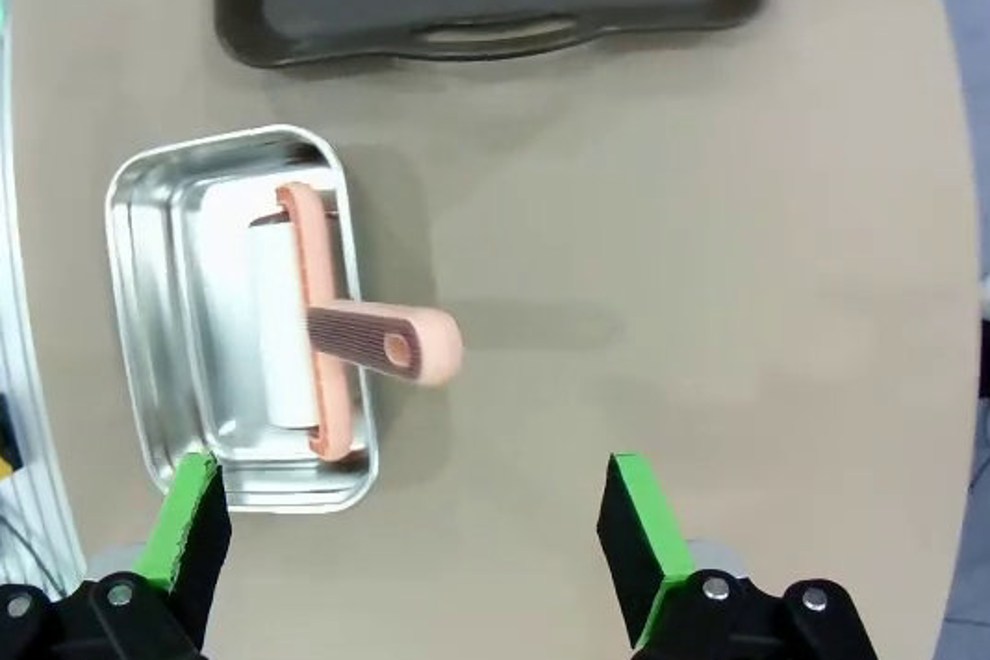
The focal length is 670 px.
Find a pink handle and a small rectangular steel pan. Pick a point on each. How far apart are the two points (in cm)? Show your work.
Pink handle: pixel (382, 340), depth ~ 23.3 cm
Small rectangular steel pan: pixel (160, 306), depth ~ 35.2 cm
Gap across the image ~ 13.3 cm
Depth gap = 35.2 - 23.3 = 11.9 cm
Total distance = sqrt(gap across the image**2 + depth gap**2) = sqrt(13.3**2 + 11.9**2) = 17.8 cm
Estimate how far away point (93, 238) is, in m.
0.378
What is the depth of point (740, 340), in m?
0.328
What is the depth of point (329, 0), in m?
0.338
